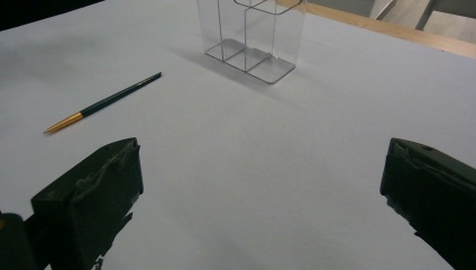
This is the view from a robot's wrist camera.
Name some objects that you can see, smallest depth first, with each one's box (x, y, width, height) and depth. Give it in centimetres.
1. dark green pen: [44, 72, 118, 62], 26.6 cm
2. clear acrylic pen holder: [196, 0, 110, 83], 27.1 cm

